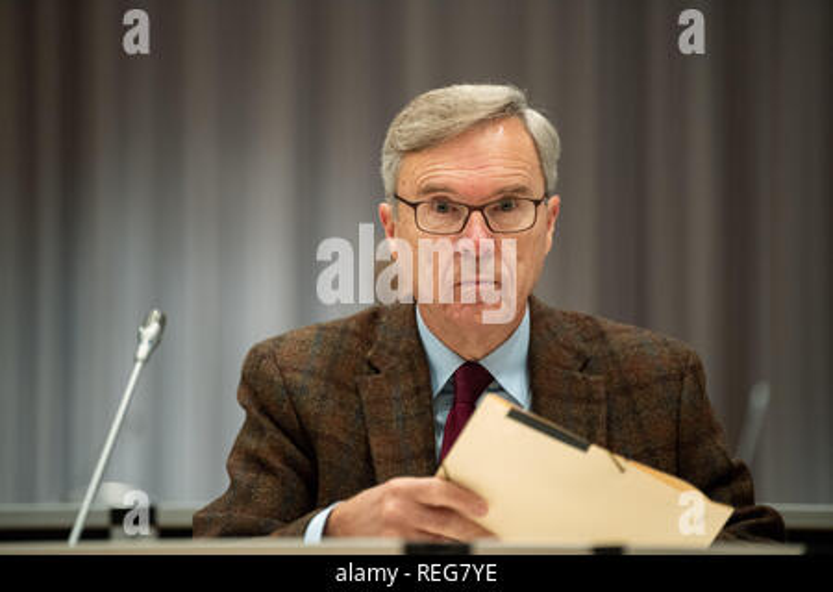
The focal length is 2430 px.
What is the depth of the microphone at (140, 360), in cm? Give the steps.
Opposite edges: (161, 310), (68, 542)
Physical span across the view ~ 20.1 cm
Span in the image = sqrt((161 - 68)**2 + (542 - 310)**2) = 250 px
Distance from the camera = focal length * physical span / span in the image = 2430 * 20.1 / 250 = 195.4 cm
